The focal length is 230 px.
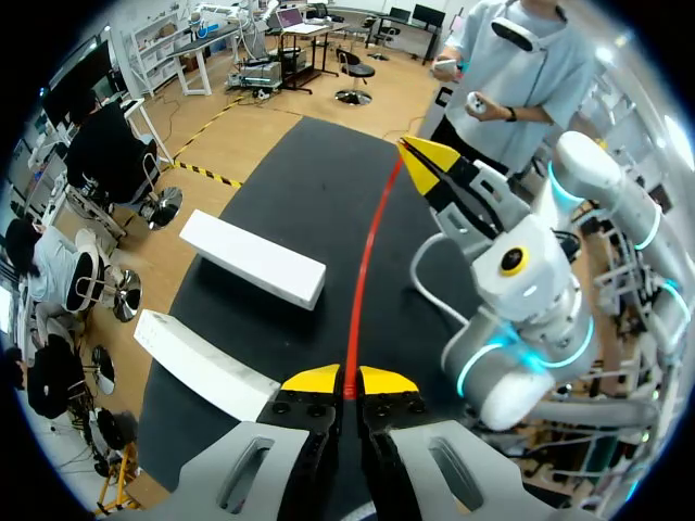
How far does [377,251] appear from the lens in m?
0.49

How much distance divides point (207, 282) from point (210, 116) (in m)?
2.27

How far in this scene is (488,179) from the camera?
0.16 meters

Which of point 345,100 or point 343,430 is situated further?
point 345,100

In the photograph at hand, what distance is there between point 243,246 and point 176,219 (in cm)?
142.2

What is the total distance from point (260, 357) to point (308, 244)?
0.820 feet

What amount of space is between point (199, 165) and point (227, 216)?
148.9 cm

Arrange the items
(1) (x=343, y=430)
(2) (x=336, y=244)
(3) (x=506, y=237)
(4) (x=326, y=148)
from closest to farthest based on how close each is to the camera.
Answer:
(3) (x=506, y=237) < (1) (x=343, y=430) < (2) (x=336, y=244) < (4) (x=326, y=148)

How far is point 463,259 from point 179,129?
2.68 meters

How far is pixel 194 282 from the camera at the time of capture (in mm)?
411

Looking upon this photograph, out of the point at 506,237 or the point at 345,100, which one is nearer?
the point at 506,237

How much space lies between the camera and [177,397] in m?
0.32

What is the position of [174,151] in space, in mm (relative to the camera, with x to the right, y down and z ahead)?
(-1634, -1073, 1425)

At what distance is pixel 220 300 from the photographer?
411mm

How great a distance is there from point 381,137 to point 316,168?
149.6 centimetres

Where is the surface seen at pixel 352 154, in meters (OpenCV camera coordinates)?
(-0.001, -0.312, 0.577)

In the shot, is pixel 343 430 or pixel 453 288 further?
pixel 453 288

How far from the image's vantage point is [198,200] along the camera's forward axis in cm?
130.7

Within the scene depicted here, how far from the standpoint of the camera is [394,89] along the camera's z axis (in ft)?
6.79

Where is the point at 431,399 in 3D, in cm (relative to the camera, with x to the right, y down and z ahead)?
(16.5, 27.5, 40.5)

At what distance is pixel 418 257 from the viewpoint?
0.47 m

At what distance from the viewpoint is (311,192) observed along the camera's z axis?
0.52 meters

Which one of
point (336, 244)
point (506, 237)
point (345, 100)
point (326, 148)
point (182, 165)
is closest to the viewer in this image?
point (506, 237)
